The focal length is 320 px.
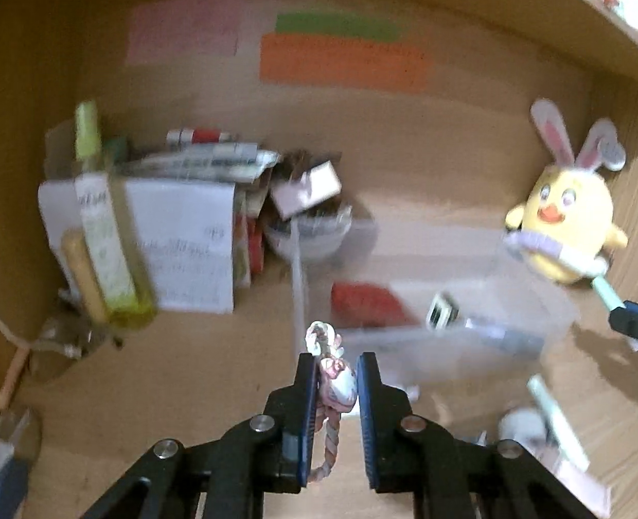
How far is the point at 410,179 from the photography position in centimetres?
42.3

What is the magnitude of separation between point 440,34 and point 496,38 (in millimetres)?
90

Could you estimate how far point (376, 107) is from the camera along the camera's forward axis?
36.6 centimetres

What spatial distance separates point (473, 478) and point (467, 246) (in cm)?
33.4

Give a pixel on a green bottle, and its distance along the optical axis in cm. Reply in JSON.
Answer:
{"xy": [105, 239], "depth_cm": 22.8}

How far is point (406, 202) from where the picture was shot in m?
0.441

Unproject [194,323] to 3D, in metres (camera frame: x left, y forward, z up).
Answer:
(0.125, 0.295, -0.062)

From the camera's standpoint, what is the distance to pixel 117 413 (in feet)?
0.648

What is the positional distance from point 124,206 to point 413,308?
304mm

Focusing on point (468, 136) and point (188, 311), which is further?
point (468, 136)

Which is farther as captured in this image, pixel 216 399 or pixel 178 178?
pixel 178 178

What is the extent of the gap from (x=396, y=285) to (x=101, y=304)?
324mm

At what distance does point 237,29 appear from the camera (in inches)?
11.58

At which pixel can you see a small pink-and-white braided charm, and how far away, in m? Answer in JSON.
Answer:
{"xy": [334, 383], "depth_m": 0.113}

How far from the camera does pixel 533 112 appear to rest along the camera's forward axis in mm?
361

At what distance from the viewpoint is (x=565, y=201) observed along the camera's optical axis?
33.4cm

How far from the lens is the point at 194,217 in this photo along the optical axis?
25.8 cm

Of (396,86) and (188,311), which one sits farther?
(396,86)

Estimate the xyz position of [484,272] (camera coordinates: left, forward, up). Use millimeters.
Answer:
(-215, 373, -14)

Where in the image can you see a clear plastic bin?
[509, 311]

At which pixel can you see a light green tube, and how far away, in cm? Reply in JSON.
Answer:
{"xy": [558, 422], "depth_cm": 18.6}
